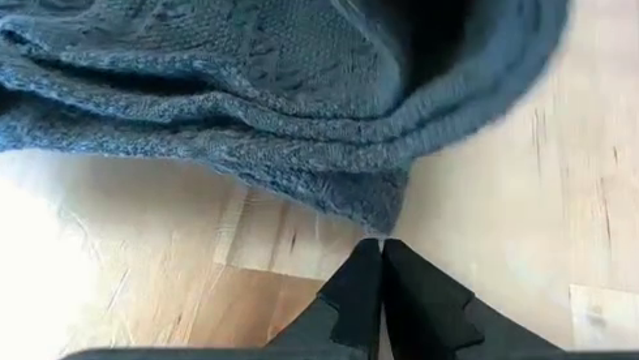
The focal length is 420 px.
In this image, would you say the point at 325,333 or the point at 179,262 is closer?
the point at 325,333

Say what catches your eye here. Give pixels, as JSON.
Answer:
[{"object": "grey towel", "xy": [248, 65]}]

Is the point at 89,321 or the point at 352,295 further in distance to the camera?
the point at 89,321

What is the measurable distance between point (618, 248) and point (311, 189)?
81 millimetres

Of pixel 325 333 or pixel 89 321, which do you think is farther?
pixel 89 321

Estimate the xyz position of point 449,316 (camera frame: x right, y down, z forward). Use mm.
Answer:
(21, 22, 66)

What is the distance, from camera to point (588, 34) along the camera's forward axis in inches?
5.33

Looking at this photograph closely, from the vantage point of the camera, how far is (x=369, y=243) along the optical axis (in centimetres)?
10.2

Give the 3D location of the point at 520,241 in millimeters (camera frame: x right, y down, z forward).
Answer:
(52, 16, 106)

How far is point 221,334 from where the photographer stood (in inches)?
3.92

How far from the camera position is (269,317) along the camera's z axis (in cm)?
10.0

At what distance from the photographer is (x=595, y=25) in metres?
0.137

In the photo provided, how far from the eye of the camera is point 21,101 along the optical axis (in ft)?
0.344

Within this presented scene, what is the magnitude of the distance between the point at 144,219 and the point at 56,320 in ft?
0.098

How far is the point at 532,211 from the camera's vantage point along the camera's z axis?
0.359 feet

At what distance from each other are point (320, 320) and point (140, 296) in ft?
0.190

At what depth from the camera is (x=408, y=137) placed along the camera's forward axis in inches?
3.66
